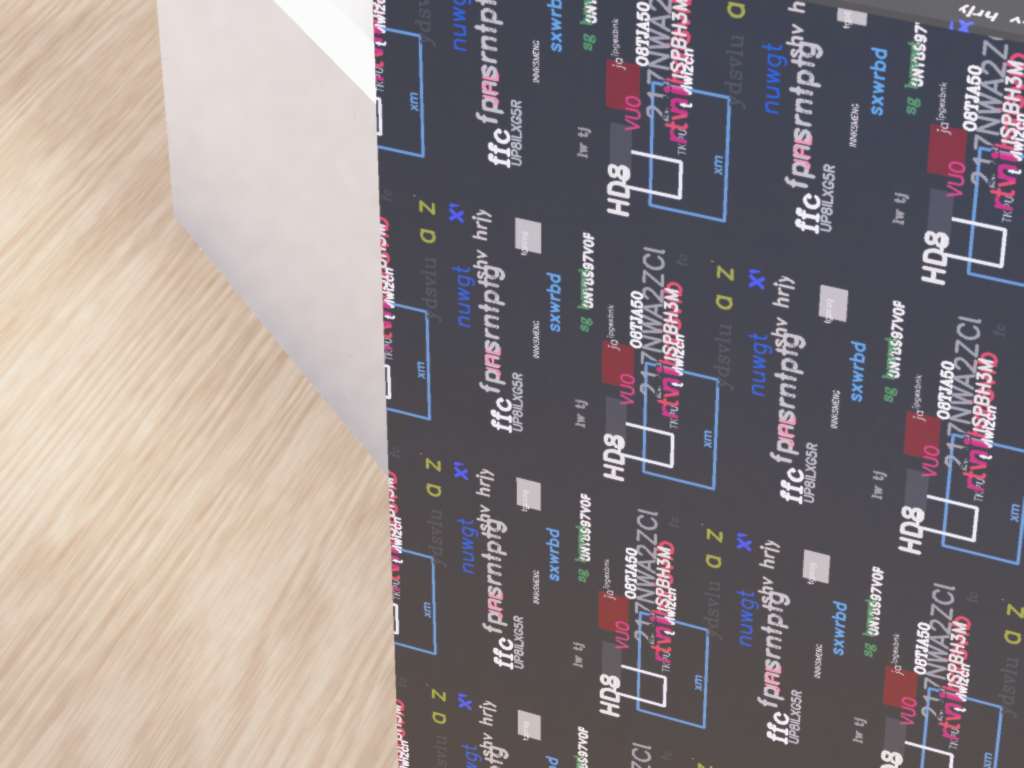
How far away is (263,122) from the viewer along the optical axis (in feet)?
2.864

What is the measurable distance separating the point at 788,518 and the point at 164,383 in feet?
1.411

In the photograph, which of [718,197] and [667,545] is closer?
[718,197]

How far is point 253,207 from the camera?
901 mm

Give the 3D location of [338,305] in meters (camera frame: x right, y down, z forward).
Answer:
(-0.049, -0.022, 0.856)

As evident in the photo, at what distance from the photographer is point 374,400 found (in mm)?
850

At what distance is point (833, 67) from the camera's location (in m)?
0.445

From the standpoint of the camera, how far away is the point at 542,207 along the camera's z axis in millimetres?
480

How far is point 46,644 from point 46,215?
0.720ft

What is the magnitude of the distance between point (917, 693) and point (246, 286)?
0.458m

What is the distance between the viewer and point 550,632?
0.527 meters

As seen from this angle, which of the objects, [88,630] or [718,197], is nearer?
[718,197]

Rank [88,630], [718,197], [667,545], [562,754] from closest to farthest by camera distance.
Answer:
[718,197]
[667,545]
[562,754]
[88,630]

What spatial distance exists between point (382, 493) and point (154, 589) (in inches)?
2.90

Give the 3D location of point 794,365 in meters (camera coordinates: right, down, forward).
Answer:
(0.044, -0.003, 0.476)

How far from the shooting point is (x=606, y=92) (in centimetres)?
46.3

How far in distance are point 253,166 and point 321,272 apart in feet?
0.160

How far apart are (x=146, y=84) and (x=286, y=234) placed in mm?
188

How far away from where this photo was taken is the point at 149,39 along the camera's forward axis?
42.34 inches

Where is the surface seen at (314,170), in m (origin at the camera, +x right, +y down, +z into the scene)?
(-0.055, -0.059, 0.845)

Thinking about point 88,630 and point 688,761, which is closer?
point 688,761

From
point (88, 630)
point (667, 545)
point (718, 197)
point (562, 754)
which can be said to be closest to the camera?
point (718, 197)

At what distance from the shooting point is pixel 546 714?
0.538 metres
